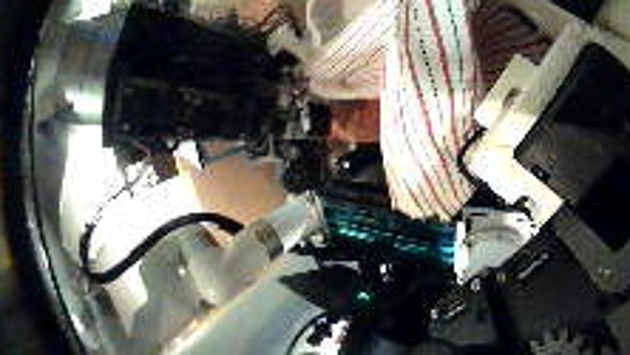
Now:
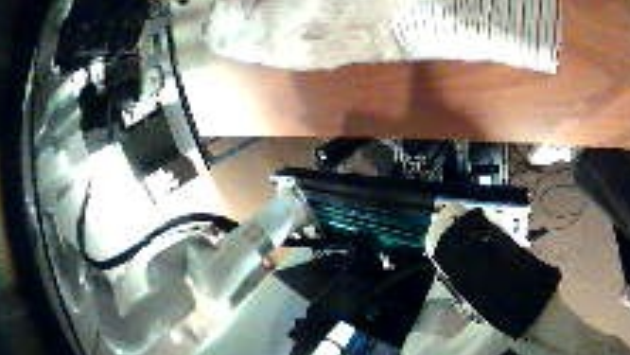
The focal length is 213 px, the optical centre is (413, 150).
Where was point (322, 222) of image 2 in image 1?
[332, 231]
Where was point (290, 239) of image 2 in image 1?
[298, 246]
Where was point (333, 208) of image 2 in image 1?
[349, 216]
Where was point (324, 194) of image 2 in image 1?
[344, 202]
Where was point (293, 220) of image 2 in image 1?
[306, 225]
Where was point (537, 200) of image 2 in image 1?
hidden
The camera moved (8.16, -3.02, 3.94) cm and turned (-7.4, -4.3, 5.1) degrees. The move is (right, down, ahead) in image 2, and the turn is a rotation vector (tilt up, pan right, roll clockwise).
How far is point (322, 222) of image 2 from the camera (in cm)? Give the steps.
In image 1: (332, 231)
Lens distortion: too large to triangulate
Depth by eye: about 50.4 cm
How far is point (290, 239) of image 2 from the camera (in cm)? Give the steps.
In image 1: (298, 246)
Lens distortion: too large to triangulate
Depth by eye: about 50.5 cm
